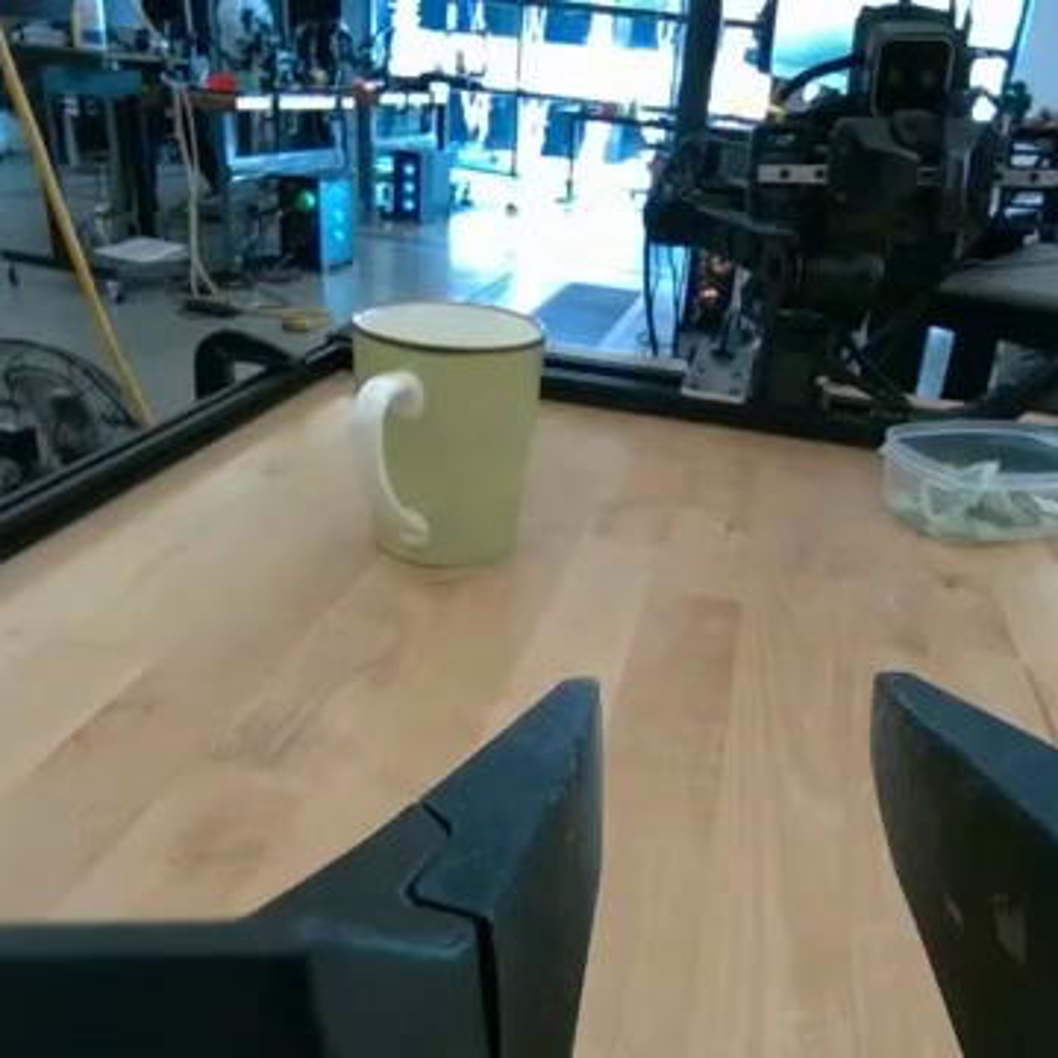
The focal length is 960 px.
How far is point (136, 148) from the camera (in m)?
4.181
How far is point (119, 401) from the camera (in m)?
1.632
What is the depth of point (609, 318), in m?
4.134
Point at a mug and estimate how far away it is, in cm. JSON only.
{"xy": [448, 357], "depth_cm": 43.4}
